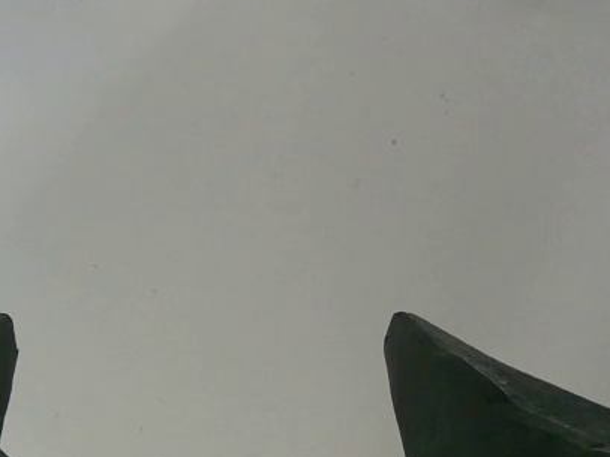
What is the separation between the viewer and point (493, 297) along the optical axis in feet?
1.229

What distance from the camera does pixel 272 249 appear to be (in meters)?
0.367

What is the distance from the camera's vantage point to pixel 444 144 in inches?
14.66

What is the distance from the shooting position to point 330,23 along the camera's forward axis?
36.8 cm

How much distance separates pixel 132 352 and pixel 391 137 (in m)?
0.191

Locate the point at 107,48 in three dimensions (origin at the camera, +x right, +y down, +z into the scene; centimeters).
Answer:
(-11.3, -10.3, 36.0)

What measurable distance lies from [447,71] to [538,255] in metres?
0.113

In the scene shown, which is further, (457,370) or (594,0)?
(594,0)

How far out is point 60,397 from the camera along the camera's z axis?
1.184ft

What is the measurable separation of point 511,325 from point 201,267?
0.175 m

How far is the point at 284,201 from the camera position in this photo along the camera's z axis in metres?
0.367

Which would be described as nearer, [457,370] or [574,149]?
[457,370]

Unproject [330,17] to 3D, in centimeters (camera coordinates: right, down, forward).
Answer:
(1.3, -11.7, 36.8)

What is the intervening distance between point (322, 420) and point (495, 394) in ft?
0.933

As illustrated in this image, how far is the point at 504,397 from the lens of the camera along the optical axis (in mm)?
98

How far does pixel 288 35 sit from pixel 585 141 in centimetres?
17.1

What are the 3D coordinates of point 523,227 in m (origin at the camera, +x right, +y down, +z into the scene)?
(0.118, 0.000, 0.375)

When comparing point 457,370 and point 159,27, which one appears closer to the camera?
point 457,370

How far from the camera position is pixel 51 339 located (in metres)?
0.360

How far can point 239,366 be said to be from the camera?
0.367 m
